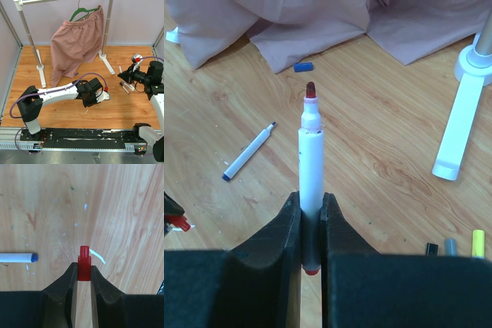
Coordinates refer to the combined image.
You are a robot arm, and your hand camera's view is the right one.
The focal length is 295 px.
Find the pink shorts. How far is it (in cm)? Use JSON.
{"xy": [313, 20], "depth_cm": 48.0}
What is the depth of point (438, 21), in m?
0.461
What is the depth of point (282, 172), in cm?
41.4
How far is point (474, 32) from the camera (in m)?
0.429
